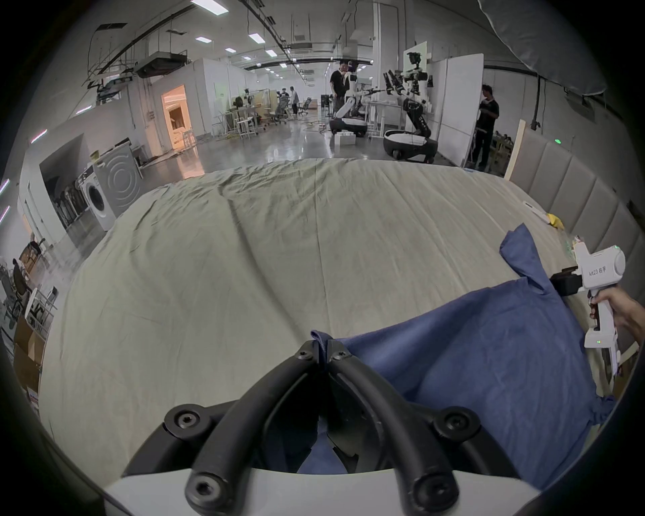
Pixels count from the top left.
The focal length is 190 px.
### is the surface at 245,293 closer than 10 cm to the camera
No.

### please estimate depth for the surface at 244,349
(Unit: cm)
19.5 cm.

### What's the distance from my viewpoint to the surface at 288,211 (cm)?
39.2 cm.

### Work out how far the surface at 268,250 is from the camera's viewpoint. (Unit: cm)
31.0 cm.

### Estimate depth: the surface at 415,137. (Unit: cm)
190.0 cm.

### Depth reading at the surface at 340,260 (cm)?
29.2 cm.

### How far from the camera would you say the surface at 160,269 is (cm)?
28.3 cm.

### How far are the surface at 288,211 and the surface at 415,137 from each other (cm)?
241.0 cm.

